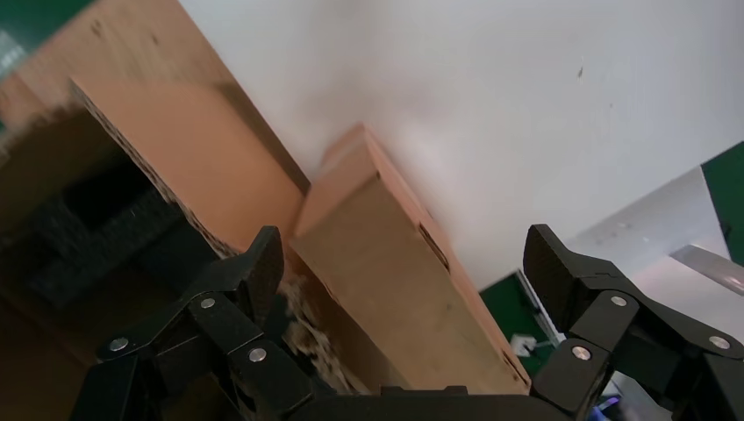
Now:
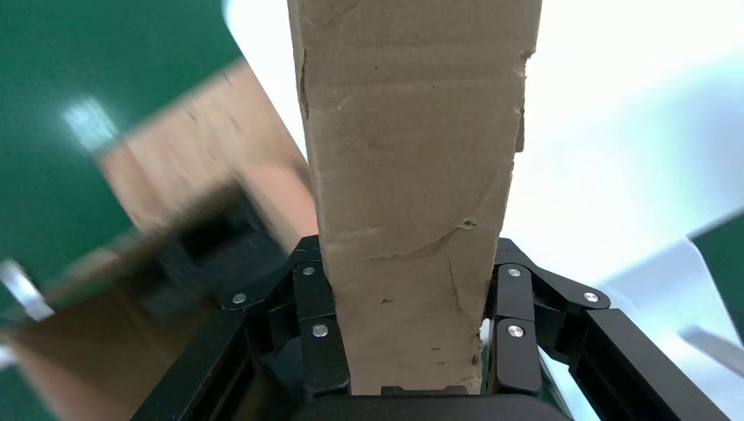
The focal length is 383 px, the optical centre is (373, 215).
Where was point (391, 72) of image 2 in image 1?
moved
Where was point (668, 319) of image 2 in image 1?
[662, 242]
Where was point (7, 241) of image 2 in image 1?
out of view
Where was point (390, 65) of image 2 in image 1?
moved
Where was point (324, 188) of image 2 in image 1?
moved
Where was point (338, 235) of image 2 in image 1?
moved
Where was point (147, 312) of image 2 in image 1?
[38, 296]
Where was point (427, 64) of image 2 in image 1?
moved
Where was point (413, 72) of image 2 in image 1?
moved
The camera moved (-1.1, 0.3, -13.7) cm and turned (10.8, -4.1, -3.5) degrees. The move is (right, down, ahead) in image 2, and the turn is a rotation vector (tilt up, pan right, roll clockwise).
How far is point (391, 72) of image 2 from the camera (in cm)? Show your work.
Match in image 1: it moved, so can't triangulate
Depth ≈ 9.2 cm
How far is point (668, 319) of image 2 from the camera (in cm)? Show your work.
Match in image 1: (662, 242)
Lens distortion: small
Without the rotation = (662, 242) rotated by (-10.8, 4.1, 3.5) degrees = (715, 341)
Parallax in x = 715 - 668 = 47 px
Pixels from centre = 715 - 373 = 342 px
Depth = (focal length * move right - pixels from centre * move ahead) / parallax = (383 * (-1.1) - 342 * (-13.7)) / 47 = (-421.3 - (-4685.4)) / 47 = 4264.1 / 47 = 90.7 cm
